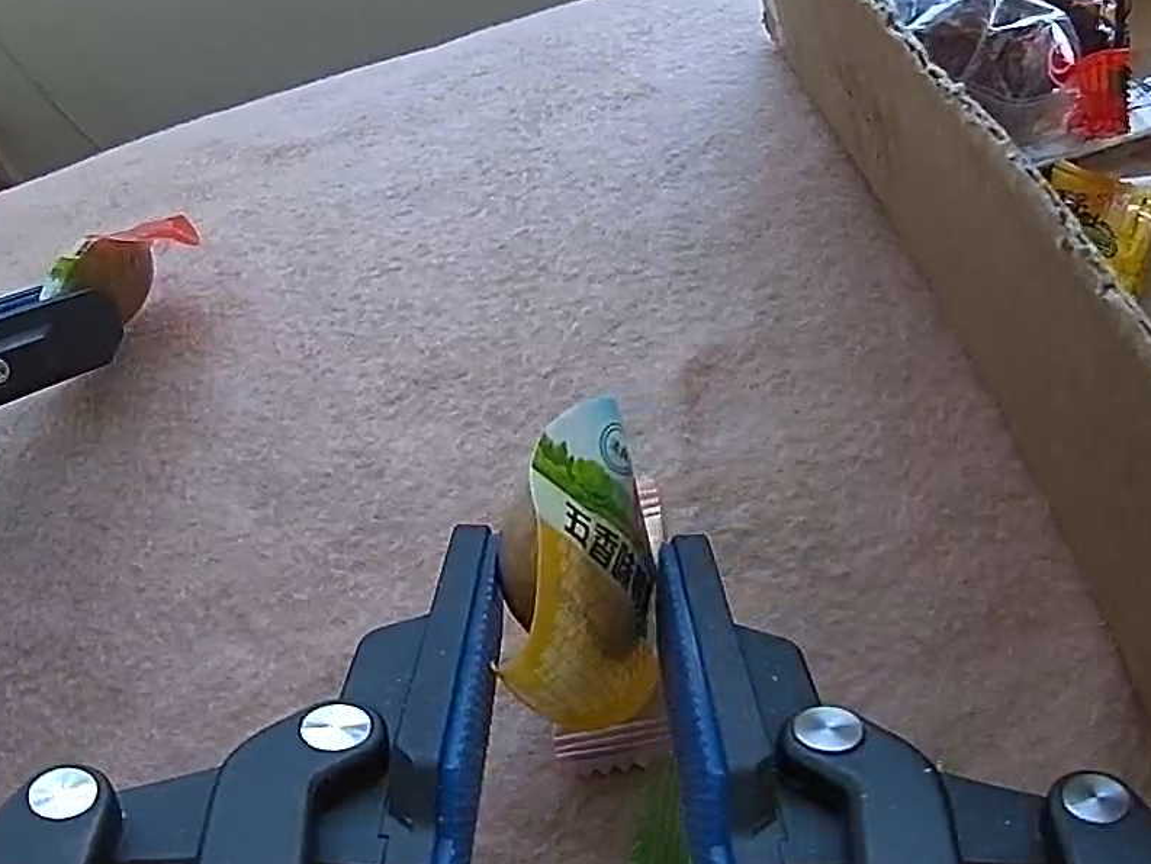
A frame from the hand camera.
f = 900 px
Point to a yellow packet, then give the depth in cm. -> (x=587, y=593), 10.2 centimeters
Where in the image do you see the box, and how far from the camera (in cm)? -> (x=1116, y=418), 9.0 centimeters
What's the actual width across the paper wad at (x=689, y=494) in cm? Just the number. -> paper wad not found
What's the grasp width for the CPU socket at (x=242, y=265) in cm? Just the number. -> not in frame
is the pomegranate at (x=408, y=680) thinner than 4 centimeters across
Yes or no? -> pomegranate not visible
